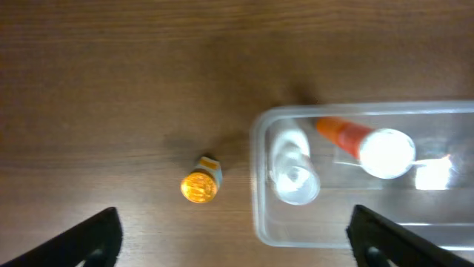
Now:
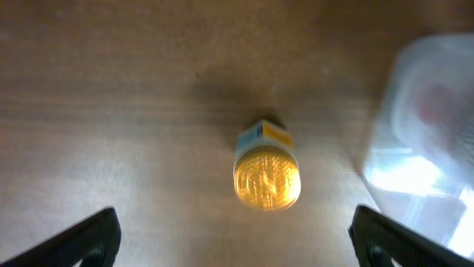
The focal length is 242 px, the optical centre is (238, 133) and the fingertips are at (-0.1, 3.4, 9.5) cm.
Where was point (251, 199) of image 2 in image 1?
[192, 197]
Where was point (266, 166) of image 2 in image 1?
[197, 179]
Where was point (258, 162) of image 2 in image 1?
[192, 178]
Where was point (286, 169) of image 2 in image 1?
[207, 180]
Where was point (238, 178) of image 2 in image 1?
[184, 187]
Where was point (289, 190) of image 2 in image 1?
[211, 190]
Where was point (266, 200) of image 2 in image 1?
[200, 197]
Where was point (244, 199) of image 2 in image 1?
[188, 197]
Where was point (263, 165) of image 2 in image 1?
[195, 178]
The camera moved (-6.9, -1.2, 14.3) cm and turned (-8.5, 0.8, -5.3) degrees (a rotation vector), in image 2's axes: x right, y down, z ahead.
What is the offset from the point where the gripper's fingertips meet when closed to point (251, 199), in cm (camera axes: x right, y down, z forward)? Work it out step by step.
Match in image 1: (192, 197)
Lens distortion: small
With the camera's turn undone = (192, 197) rotated by (8.5, -0.8, 5.3) degrees = (186, 155)
Shift in x = 186 − 251 = -65 px
Pixels from centre = 186 − 238 = -52 px
Depth = (focal length × move right − pixels from centre × move ahead) / shift = (242 × (-6.9) − (-52) × 14.3) / (-65) = (-1669.8 − (-743.6)) / (-65) = -926.2 / (-65) = 14.2 cm
Right of the camera = (x − centre x) × depth / focal length = (251 − 238) × 14.2 / 242 = 0.8 cm
Down from the camera = (y − centre y) × depth / focal length = (199 − 133) × 14.2 / 242 = 3.9 cm
From the fingertips = (right, down, depth) − fingertips = (0.8, 3.9, 14.2) − (-0.1, 3.4, 9.5) = (0.9, 0.5, 4.7) cm
Would the fingertips close on that exact spot? no
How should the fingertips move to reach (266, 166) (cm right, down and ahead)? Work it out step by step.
Match in image 1: (197, 179)
Lens distortion: small
With the camera's turn undone = (197, 179) rotated by (8.5, -0.8, 5.3) degrees = (192, 139)
Shift in x = 192 − 266 = -74 px
Pixels from centre = 192 − 238 = -46 px
Depth = (focal length × move right − pixels from centre × move ahead) / shift = (242 × (-6.9) − (-46) × 14.3) / (-74) = (-1669.8 − (-657.8)) / (-74) = -1012 / (-74) = 13.7 cm
Right of the camera = (x − centre x) × depth / focal length = (266 − 238) × 13.7 / 242 = 1.6 cm
Down from the camera = (y − centre y) × depth / focal length = (166 − 133) × 13.7 / 242 = 1.9 cm
From the fingertips = (right, down, depth) − fingertips = (1.6, 1.9, 13.7) − (-0.1, 3.4, 9.5) = (1.7, -1.5, 4.2) cm
Would the fingertips close on that exact spot? no
